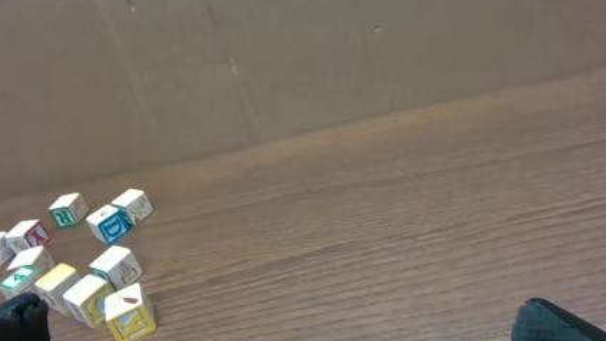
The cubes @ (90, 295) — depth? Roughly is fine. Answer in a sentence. Its depth is about 0.40 metres.
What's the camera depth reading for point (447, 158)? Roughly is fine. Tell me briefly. 0.48 metres, roughly.
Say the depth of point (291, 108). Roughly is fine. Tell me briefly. Approximately 0.63 metres.
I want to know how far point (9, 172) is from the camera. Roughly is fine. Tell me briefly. Depth: 0.75 metres.
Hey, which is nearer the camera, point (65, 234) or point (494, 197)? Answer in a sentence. Point (494, 197) is nearer the lens.
